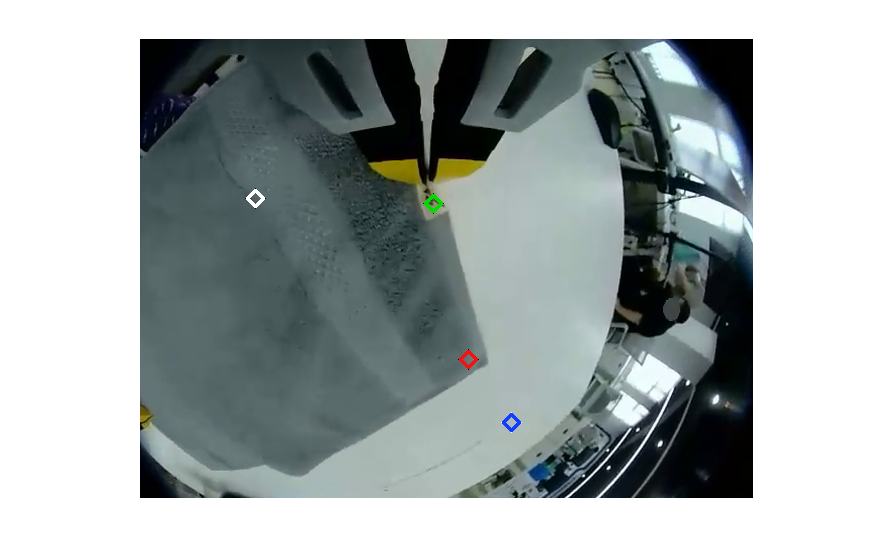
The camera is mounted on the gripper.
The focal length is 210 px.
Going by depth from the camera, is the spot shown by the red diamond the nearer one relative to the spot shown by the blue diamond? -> yes
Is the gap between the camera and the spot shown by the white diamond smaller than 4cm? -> no
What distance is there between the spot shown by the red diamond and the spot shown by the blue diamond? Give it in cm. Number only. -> 28.3
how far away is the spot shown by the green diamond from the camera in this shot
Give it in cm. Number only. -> 13.3
